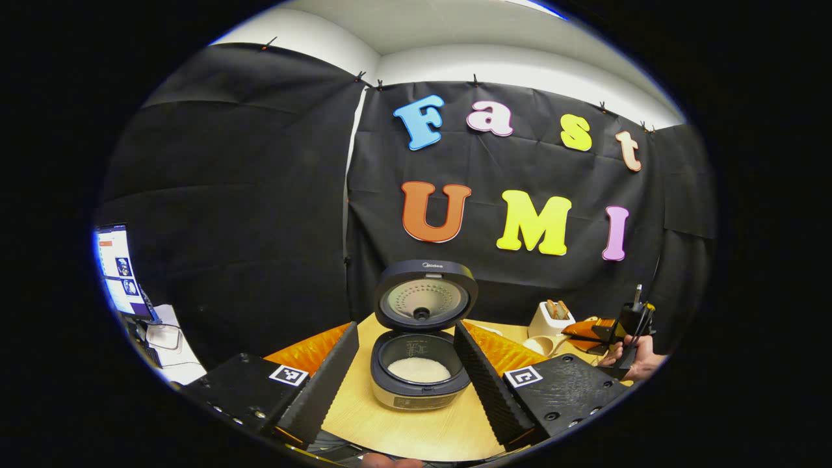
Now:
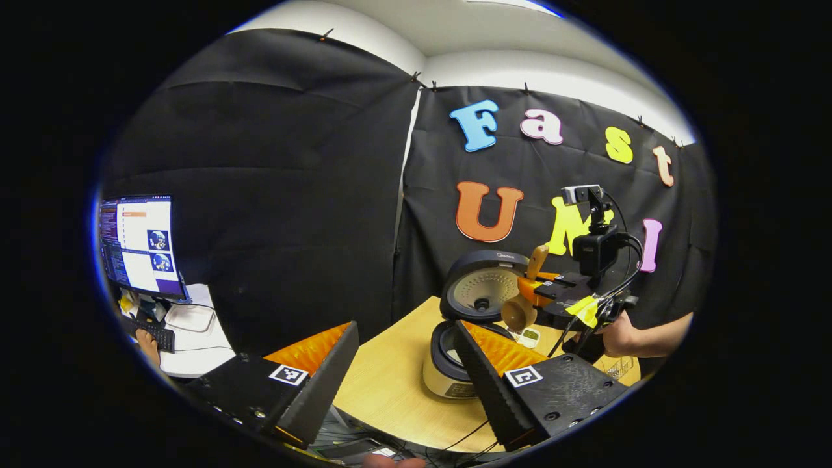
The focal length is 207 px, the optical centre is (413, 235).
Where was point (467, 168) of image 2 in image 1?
[412, 167]
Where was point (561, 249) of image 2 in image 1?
[516, 244]
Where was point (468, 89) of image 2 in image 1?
[413, 85]
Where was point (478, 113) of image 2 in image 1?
[423, 109]
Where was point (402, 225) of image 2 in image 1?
[349, 231]
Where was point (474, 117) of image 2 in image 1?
[418, 114]
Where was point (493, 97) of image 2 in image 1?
[439, 91]
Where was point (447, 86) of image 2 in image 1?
[393, 83]
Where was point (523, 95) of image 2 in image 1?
[471, 88]
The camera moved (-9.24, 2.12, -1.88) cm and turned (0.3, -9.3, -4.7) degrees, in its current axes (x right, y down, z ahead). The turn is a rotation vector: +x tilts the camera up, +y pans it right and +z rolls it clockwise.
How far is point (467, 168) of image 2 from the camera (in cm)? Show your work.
Match in image 1: (412, 167)
Lens distortion: too large to triangulate
Estimated depth ~ 93.6 cm
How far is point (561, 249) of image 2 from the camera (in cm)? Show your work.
Match in image 1: (516, 244)
Lens distortion: too large to triangulate
Estimated depth ~ 74.0 cm
